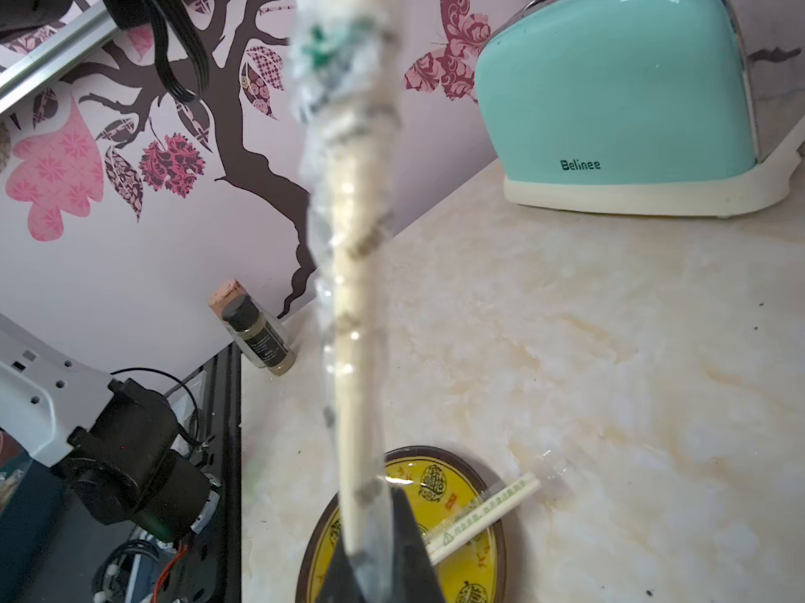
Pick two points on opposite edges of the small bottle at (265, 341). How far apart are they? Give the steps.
Actual size ≈ 11.1 cm
Endpoints: (230, 301), (289, 367)
Size in the image = sqrt((289 - 230)^2 + (367 - 301)^2) = 89 px
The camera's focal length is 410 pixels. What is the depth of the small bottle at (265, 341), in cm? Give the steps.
Distance from the camera = focal length * actual size / size in the image = 410 * 11.1 / 89 = 51.1 cm
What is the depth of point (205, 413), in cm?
57.0
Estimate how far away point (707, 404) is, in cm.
25.0
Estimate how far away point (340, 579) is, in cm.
6.8
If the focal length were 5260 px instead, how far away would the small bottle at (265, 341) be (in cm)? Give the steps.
Distance from the camera = focal length * actual size / size in the image = 5260 * 11.1 / 89 = 656.0 cm
